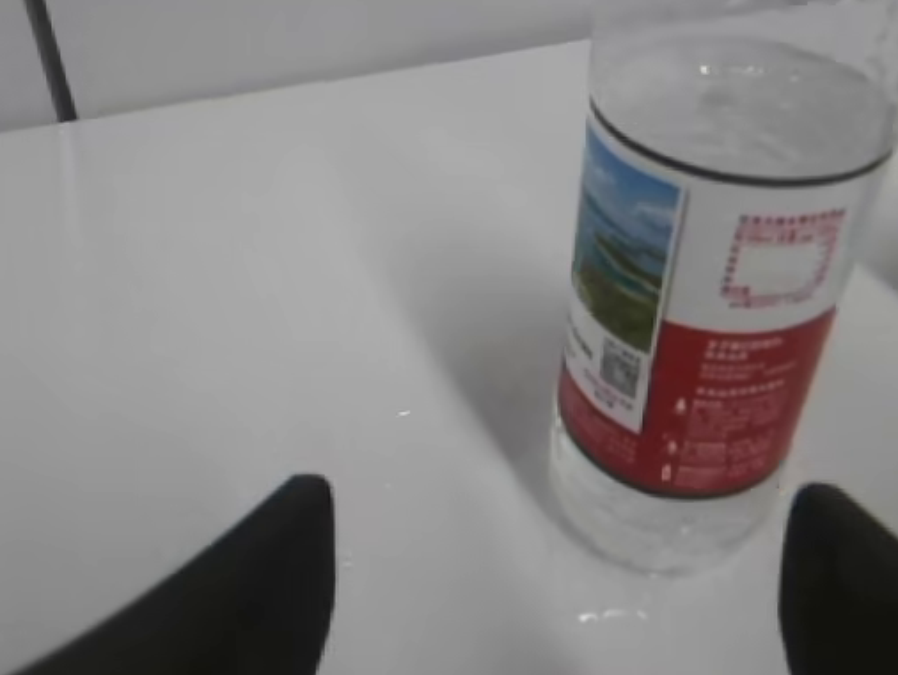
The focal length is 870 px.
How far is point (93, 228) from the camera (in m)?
0.339
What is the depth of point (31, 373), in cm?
27.2
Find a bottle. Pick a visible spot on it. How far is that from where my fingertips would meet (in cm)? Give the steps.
Where the fingertips would meet: at (568, 518), depth: about 12.0 cm
Bottle: at (668, 411), depth: about 18.5 cm
Ahead = object depth - fingertip depth = 18.5 - 12.0 = 6.5 cm
Right of the fingertips: about 2.2 cm
Down from the fingertips: about -0.6 cm
Distance = sqrt(ahead^2 + right^2 + down^2) = sqrt(6.5^2 + 2.2^2 + (-0.6)^2) = 6.9 cm
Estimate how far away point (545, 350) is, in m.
0.291
